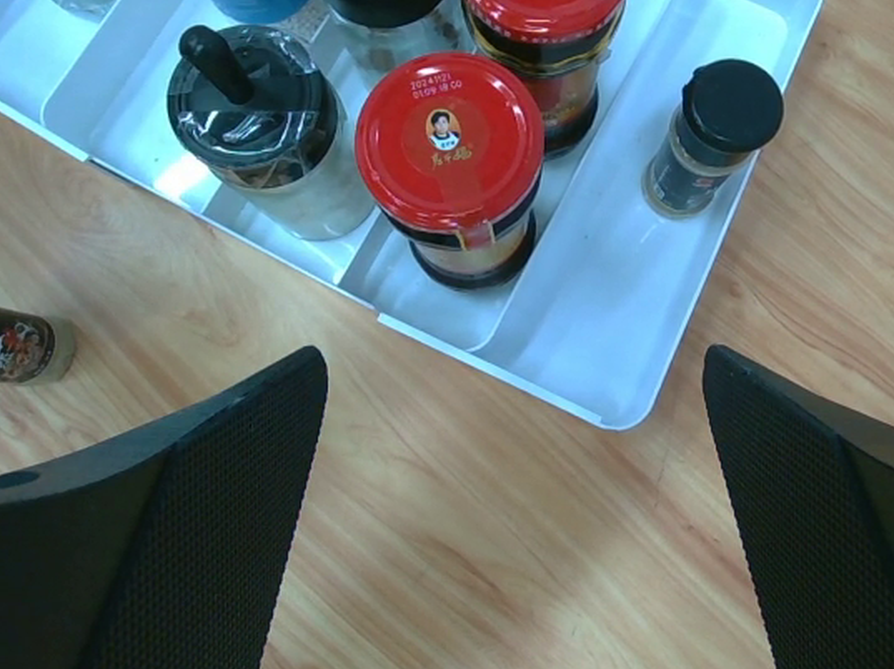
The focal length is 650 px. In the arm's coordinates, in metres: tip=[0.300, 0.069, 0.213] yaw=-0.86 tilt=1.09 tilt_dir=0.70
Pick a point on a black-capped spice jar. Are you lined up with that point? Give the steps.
Black-capped spice jar: pixel (730, 115)
Where the gripper would land if lowered straight down: (509, 400)
Error right in the picture ~ 0.088 m
Error up in the picture ~ 0.109 m
Picture right, in the arm's axes = (cos(yaw), sin(yaw)) = (cos(-0.86), sin(-0.86)) = (0.652, -0.758)
Picture up, in the arm's axes = (-sin(yaw), cos(yaw)) = (0.758, 0.652)
Move = error right * picture right + error up * picture up = 0.088 * (0.652, -0.758) + 0.109 * (0.758, 0.652) = (0.140, 0.004) m
Goal = tip + move = (0.300, 0.069) + (0.140, 0.004) = (0.440, 0.073) m
Length of the move = sqrt(0.140**2 + 0.004**2) = 0.140 m
Lined up (within 0.02 m)? 0.140 >= 0.02, so no
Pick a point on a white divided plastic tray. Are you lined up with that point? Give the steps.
White divided plastic tray: pixel (585, 332)
Where the gripper would land if lowered straight down: (509, 400)
Error right in the picture ~ 0.041 m
Error up in the picture ~ 0.036 m
Picture right, in the arm's axes = (cos(yaw), sin(yaw)) = (cos(-0.86), sin(-0.86)) = (0.652, -0.758)
Picture up, in the arm's axes = (-sin(yaw), cos(yaw)) = (0.758, 0.652)
Move = error right * picture right + error up * picture up = 0.041 * (0.652, -0.758) + 0.036 * (0.758, 0.652) = (0.054, -0.008) m
Goal = tip + move = (0.300, 0.069) + (0.054, -0.008) = (0.354, 0.061) m
Length of the move = sqrt(0.054**2 + (-0.008)**2) = 0.055 m
Lined up (within 0.02 m)? 0.055 >= 0.02, so no
